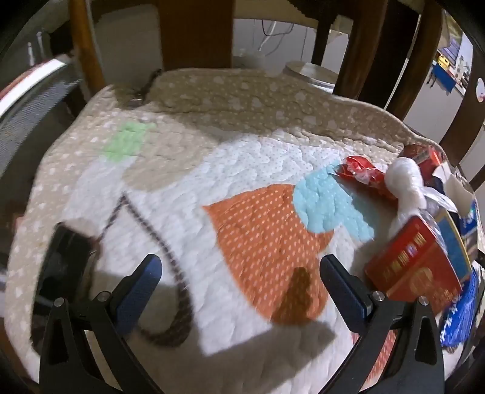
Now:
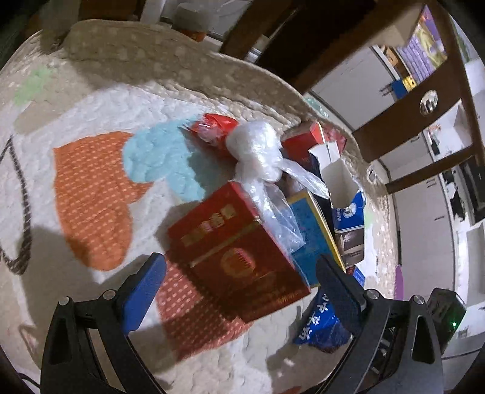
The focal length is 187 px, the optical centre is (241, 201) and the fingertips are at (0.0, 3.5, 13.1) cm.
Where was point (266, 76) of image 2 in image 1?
[377, 112]
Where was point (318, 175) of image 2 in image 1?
[444, 194]
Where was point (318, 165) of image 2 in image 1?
[441, 185]
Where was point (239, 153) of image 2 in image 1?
[400, 191]
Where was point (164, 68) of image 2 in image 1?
[286, 116]
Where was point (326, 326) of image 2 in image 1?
[455, 326]
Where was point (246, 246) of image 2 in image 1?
[428, 264]
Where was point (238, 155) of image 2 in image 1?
[398, 192]
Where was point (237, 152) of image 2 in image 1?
[398, 190]
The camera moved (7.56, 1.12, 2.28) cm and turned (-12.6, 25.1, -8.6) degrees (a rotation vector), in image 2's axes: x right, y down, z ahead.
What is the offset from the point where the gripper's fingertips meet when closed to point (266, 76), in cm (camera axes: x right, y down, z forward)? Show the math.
Same point in image 1: (377, 112)
Lens distortion: too large to triangulate
Estimated depth ≈ 17.3 cm
Right of the camera ≈ 2.8 cm
Down from the camera ≈ -14.0 cm
Offset = (right, down, depth) - fingertips = (2.8, -14.0, 17.3) - (0.0, 3.5, 13.1) = (2.8, -17.5, 4.2) cm
Would the fingertips close on that exact spot? no
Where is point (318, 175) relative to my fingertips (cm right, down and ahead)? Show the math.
Same point in image 1: (444, 194)
Lens distortion: too large to triangulate
Estimated depth ≈ 15.5 cm
Right of the camera ≈ 6.9 cm
Down from the camera ≈ -2.3 cm
Offset = (right, down, depth) - fingertips = (6.9, -2.3, 15.5) - (0.0, 3.5, 13.1) = (6.9, -5.8, 2.4) cm
Would the fingertips close on that exact spot? no
